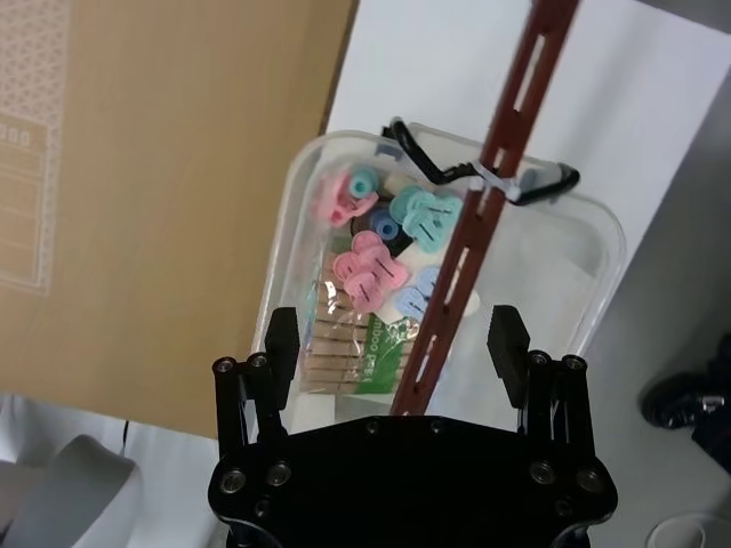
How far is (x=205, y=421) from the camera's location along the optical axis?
506 millimetres

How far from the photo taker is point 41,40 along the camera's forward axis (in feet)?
1.222

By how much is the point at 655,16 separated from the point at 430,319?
31.6cm

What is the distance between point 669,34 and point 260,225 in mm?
380

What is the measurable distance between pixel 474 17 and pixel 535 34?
0.176 metres

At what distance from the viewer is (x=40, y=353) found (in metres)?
0.468

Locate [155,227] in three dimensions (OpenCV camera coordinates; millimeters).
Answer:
(-200, -45, 431)

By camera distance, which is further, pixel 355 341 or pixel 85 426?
pixel 85 426

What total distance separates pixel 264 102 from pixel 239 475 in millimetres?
355

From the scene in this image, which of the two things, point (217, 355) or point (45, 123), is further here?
point (217, 355)

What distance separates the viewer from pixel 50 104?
1.277 feet

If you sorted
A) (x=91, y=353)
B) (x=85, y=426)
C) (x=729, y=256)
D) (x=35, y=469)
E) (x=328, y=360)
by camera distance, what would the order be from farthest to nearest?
(x=729, y=256) > (x=85, y=426) > (x=35, y=469) > (x=91, y=353) > (x=328, y=360)

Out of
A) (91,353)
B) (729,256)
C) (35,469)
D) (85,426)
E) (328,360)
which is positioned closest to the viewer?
(328,360)

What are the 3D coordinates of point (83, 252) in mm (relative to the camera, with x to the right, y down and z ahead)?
(-274, -21, 435)

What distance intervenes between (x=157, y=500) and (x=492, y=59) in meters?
0.796

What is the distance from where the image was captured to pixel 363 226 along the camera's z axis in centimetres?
37.1

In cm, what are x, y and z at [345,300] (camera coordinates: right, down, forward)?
(-1.5, 2.2, 38.0)

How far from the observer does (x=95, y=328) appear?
1.516 ft

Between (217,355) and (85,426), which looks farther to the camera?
(85,426)

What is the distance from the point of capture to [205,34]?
375 mm

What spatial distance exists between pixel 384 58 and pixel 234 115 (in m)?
0.142

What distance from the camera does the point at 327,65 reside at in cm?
38.7

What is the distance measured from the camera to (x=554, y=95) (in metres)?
0.366
